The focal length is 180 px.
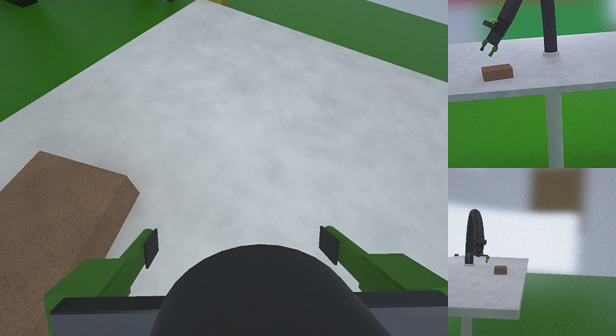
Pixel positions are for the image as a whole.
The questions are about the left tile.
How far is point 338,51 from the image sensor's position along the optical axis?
0.390 m

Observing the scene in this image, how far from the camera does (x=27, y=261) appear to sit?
0.123 meters

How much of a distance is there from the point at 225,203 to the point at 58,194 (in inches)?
5.70

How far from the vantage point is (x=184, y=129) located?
24.5 cm

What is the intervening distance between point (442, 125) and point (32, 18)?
2.946m

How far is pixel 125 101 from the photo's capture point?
260 mm

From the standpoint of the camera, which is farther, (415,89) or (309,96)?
(415,89)

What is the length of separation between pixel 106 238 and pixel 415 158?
394mm

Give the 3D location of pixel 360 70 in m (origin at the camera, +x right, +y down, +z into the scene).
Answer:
(0.270, -0.192, 0.364)

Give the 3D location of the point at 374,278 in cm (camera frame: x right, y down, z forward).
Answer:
(5.9, 4.4, 7.3)

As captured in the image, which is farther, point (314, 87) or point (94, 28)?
point (94, 28)

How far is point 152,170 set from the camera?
8.32 inches

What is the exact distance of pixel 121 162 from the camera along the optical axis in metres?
0.212

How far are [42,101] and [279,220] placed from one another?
1.100 ft

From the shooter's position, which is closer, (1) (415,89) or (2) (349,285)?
(2) (349,285)

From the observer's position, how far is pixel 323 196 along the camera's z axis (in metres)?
0.217

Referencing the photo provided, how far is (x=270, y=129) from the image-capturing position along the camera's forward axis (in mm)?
261
